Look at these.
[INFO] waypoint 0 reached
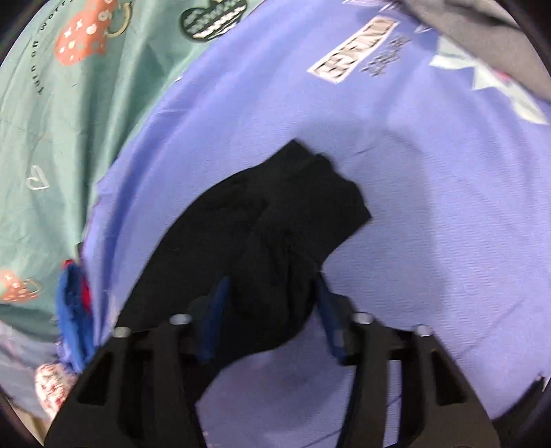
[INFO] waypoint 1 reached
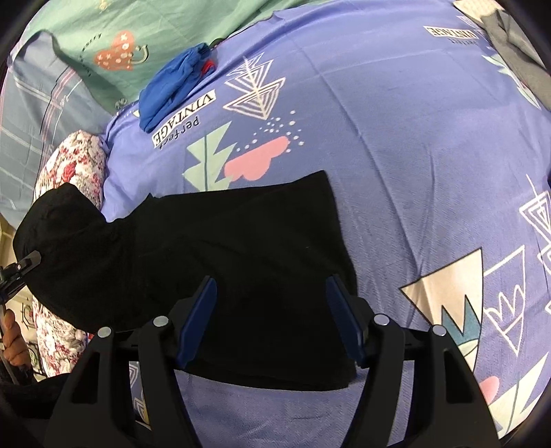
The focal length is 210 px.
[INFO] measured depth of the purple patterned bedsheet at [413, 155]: 17.3 centimetres
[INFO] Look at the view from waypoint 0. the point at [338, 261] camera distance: 12.9 centimetres
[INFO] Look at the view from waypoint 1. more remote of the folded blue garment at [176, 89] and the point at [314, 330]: the folded blue garment at [176, 89]
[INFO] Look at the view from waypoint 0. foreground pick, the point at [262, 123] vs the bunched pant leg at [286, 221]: the bunched pant leg at [286, 221]
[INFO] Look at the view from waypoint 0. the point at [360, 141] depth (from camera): 13.8 centimetres
